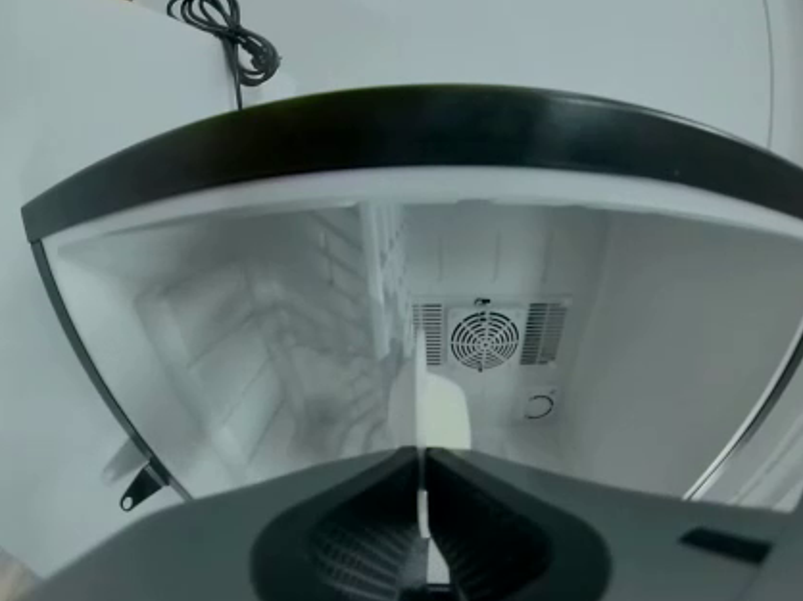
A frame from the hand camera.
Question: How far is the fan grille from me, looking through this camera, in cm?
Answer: Measured from the camera, the fan grille is 32.8 centimetres away.

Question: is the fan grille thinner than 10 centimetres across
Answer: yes

